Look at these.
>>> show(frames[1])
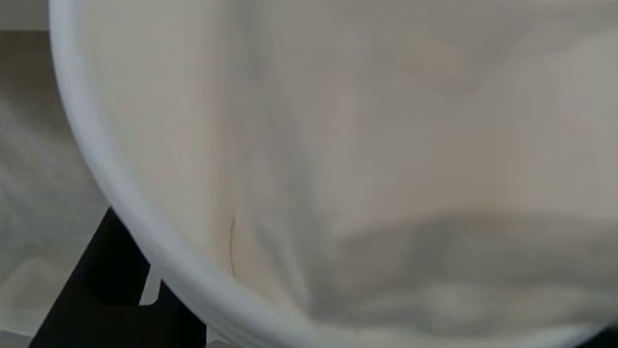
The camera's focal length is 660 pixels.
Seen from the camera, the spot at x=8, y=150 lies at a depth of 0.714 m.
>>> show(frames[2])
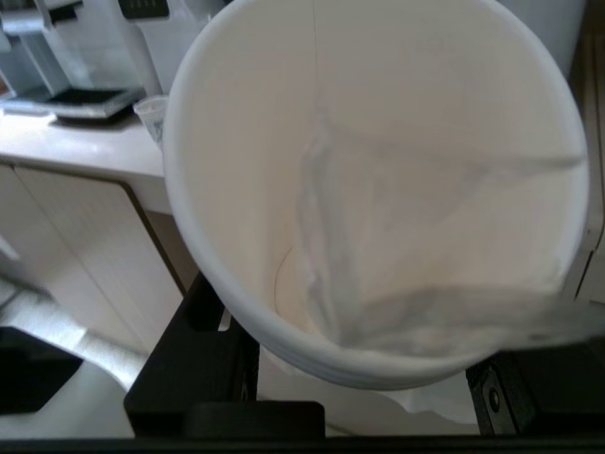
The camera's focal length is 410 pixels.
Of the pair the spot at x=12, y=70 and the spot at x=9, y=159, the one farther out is the spot at x=12, y=70.
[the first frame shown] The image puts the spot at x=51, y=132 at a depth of 0.703 m.
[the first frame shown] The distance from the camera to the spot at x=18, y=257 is 0.789 m.
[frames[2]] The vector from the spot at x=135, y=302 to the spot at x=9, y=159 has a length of 0.495 m.
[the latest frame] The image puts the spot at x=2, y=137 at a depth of 1.138 m.
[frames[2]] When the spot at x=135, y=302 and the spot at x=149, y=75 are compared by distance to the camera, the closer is the spot at x=149, y=75.
